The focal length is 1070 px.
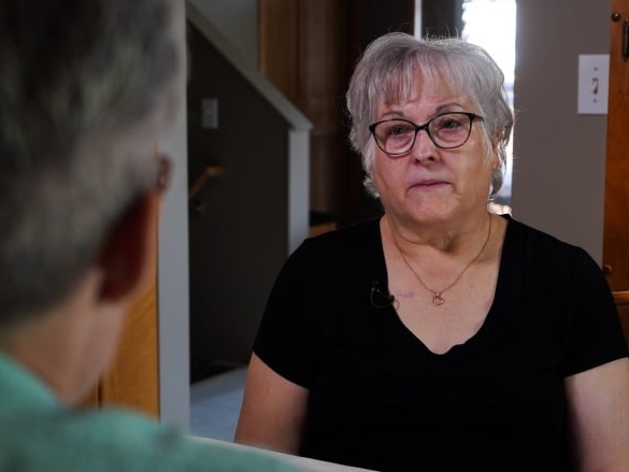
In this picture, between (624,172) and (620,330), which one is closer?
(620,330)

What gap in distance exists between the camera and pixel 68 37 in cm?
48

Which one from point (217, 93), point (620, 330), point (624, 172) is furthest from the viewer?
point (217, 93)

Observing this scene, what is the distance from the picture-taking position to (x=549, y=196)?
291cm

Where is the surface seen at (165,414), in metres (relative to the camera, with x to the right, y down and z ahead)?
(-0.29, 0.35, 2.08)

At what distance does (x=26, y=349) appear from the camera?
0.49 metres

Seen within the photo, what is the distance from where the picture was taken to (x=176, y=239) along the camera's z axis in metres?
2.10

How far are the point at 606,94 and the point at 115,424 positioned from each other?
8.41 feet

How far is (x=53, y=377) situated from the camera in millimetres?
510

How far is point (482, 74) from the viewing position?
5.56ft

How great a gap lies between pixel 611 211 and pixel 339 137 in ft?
9.90

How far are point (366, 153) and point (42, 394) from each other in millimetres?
1317

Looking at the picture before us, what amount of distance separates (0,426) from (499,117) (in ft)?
4.60

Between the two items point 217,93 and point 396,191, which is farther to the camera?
point 217,93

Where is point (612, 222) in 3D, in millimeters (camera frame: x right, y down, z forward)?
(610, -29, 2187)

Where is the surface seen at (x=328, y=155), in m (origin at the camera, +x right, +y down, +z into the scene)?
(0.07, -0.38, 5.08)

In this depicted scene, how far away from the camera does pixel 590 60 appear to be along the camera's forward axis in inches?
110

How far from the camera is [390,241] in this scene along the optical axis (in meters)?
1.76

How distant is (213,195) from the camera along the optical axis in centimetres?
462

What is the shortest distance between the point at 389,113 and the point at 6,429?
4.35 ft

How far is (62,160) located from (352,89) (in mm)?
1341

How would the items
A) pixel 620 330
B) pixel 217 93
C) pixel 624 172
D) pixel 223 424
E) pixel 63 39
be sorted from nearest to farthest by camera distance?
pixel 63 39, pixel 620 330, pixel 624 172, pixel 223 424, pixel 217 93
